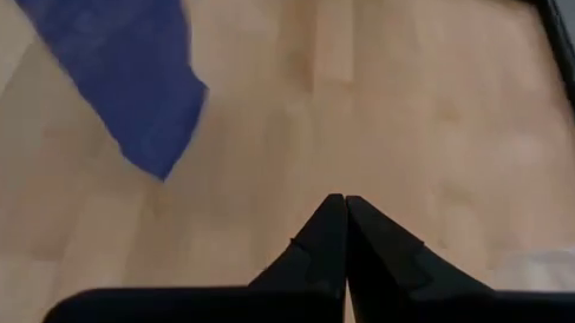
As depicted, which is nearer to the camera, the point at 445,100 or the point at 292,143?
the point at 292,143

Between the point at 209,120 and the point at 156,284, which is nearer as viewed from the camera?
the point at 156,284

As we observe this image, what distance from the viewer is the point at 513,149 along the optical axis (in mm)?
403

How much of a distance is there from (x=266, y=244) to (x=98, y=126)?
6.61 inches

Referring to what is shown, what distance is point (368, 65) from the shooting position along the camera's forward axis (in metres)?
0.41

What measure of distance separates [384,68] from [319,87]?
0.283ft

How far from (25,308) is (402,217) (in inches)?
11.23

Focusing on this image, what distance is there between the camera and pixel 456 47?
0.46 m

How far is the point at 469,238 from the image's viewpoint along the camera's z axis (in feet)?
1.12

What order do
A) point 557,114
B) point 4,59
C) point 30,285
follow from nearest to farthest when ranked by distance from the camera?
point 30,285 < point 4,59 < point 557,114

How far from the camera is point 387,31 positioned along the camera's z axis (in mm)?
445

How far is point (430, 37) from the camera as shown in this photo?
0.46 meters

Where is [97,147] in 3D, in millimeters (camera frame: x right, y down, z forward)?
(-151, -11, 311)

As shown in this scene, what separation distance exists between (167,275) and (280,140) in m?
0.14

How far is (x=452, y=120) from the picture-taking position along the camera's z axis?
403 mm

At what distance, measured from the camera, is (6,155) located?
11.61 inches

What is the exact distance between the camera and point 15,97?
0.32 meters

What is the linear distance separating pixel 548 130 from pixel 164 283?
438 millimetres

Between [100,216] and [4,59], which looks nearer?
[100,216]

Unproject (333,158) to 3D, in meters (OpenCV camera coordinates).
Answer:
(0.043, -0.003, 0.351)

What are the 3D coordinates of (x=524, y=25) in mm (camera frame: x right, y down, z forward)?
(337, -193, 512)

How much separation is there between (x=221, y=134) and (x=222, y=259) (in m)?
0.11

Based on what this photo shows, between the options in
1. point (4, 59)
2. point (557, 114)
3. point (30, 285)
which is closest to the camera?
point (30, 285)
